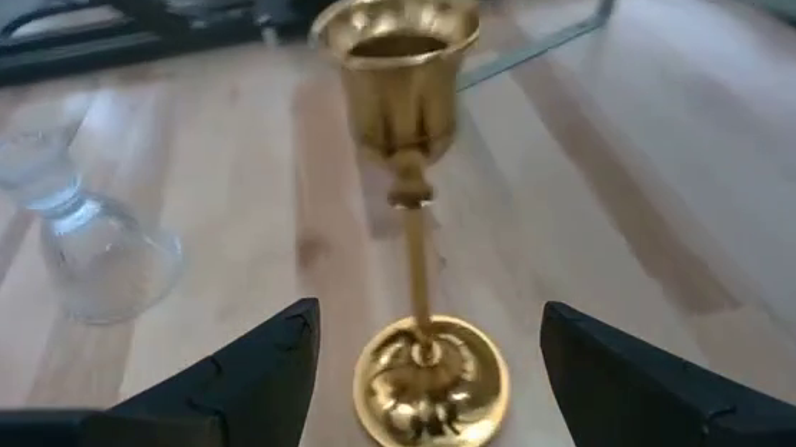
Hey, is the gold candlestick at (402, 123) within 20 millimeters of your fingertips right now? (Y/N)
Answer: N
